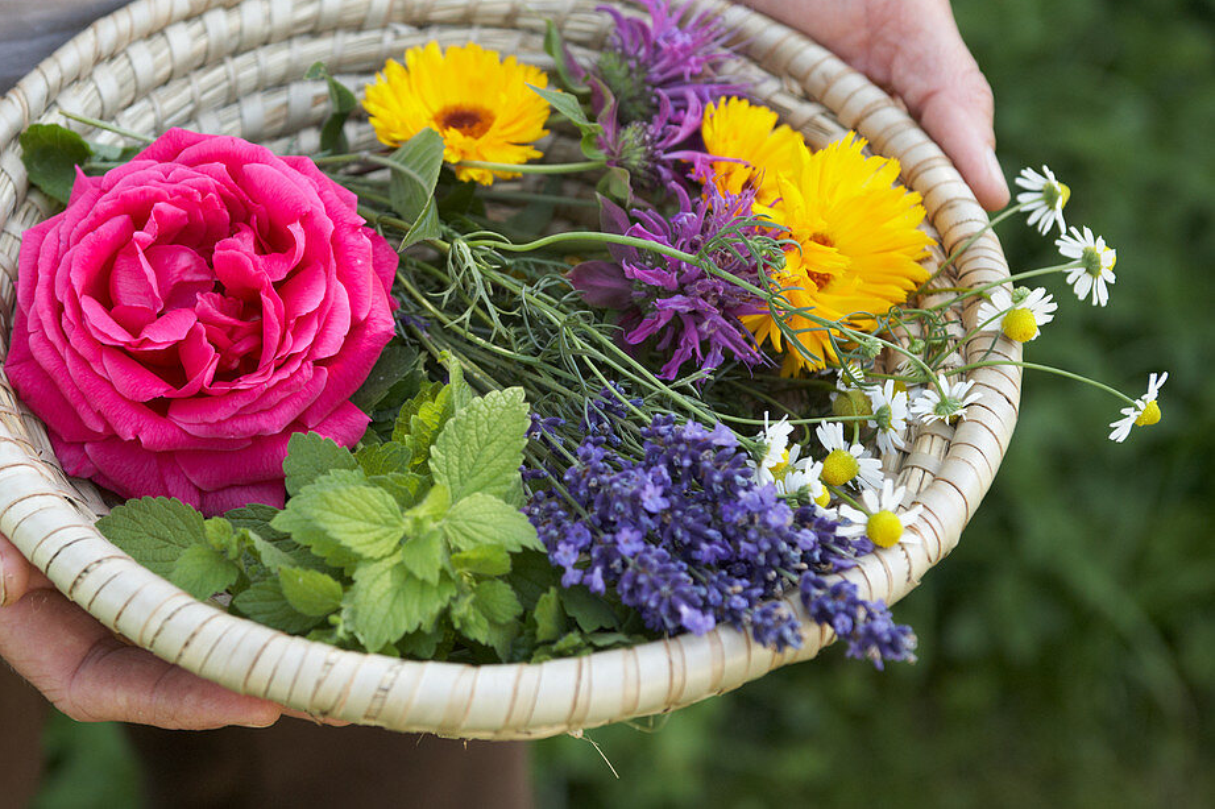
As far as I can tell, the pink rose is 45.2 cm from the camera.
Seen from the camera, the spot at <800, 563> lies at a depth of 41.8 cm.
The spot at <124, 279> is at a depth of 45.2 cm.
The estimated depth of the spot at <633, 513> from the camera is 42.1 cm.
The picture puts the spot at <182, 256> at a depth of 45.9 cm.
